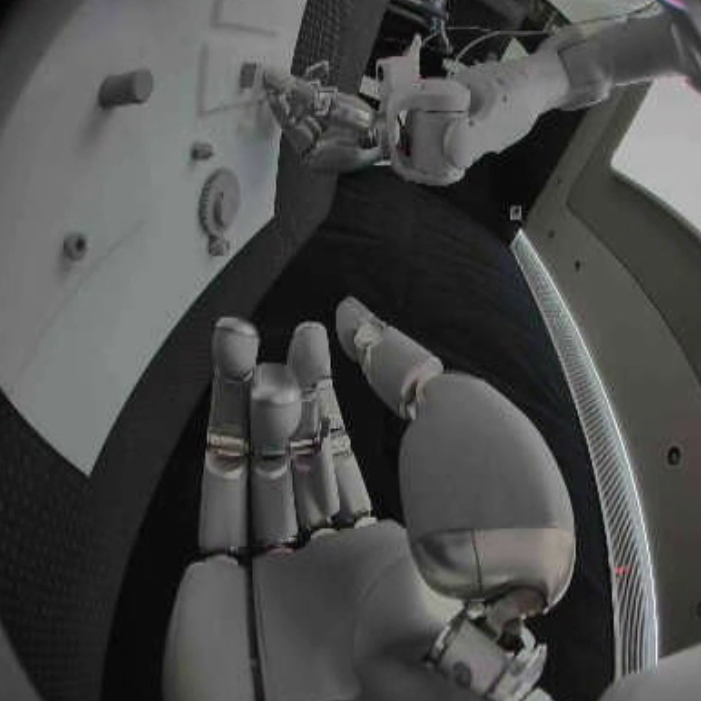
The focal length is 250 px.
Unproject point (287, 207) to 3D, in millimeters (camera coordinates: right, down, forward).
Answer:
(-132, -237, 471)

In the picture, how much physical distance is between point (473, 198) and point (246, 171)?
3.354 meters

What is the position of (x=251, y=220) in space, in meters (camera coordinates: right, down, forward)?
(-0.152, -0.160, 0.342)

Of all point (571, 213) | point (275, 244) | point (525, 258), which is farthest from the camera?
point (525, 258)

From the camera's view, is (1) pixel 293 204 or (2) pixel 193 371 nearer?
(2) pixel 193 371

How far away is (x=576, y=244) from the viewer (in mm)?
1889

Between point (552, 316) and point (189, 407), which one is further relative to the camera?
point (552, 316)

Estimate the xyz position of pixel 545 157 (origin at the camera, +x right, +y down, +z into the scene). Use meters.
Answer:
(2.419, -2.114, 2.166)

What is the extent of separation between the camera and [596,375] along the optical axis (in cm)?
139.1

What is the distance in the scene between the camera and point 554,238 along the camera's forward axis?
2.244 meters

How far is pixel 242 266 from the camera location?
370mm

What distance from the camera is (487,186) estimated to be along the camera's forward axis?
263.3 cm

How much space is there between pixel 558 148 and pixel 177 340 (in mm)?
3898

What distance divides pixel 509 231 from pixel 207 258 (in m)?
3.720

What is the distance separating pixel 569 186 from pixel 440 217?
67.41 inches

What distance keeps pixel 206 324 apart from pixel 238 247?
0.098 meters

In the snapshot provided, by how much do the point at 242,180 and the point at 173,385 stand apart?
0.225 m

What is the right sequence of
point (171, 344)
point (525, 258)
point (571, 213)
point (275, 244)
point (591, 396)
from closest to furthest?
point (171, 344) → point (275, 244) → point (591, 396) → point (571, 213) → point (525, 258)

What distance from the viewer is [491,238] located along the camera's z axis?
2.828 m

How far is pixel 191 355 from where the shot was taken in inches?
11.44

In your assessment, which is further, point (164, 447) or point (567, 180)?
point (567, 180)

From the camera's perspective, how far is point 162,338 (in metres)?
0.213

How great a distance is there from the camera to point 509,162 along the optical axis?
2.389 metres
